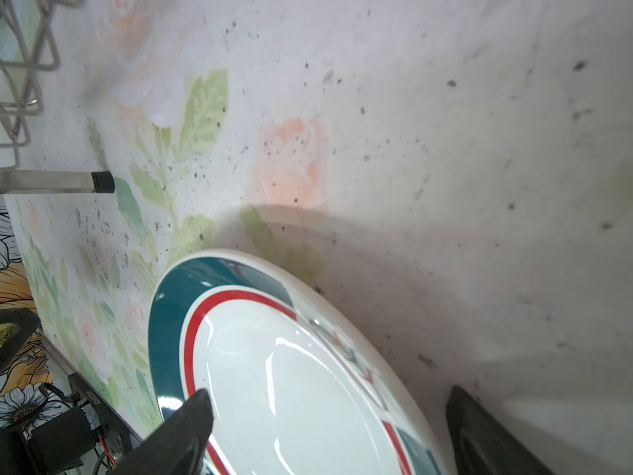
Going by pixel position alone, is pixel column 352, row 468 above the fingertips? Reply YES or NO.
NO.
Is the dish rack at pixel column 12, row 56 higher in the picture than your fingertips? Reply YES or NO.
YES.
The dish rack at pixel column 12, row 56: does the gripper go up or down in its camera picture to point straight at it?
Up.
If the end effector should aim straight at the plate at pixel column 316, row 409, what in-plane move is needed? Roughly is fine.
7 millimetres left, 37 millimetres down.
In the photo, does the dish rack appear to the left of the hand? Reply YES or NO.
YES.
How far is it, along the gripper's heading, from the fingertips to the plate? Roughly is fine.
22 millimetres.
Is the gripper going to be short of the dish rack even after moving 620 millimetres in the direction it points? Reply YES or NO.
NO.
